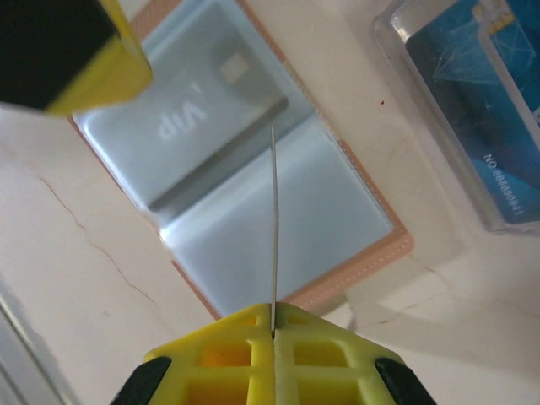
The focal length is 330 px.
| camera depth of the spot at <158, 69> | 14.8cm |
| closer: the spot at <516, 154> or the spot at <384, 266> | the spot at <516, 154> |
| 3D distance between the spot at <173, 138> and the spot at <158, 69> | 3.1cm |
| nearer of the spot at <99, 353> and the spot at <213, 18> | the spot at <213, 18> |
| proximity winner the spot at <173, 138> vs the spot at <78, 284> | the spot at <173, 138> |
| spatial distance the spot at <516, 154> to the spot at <78, 284> | 22.4cm |
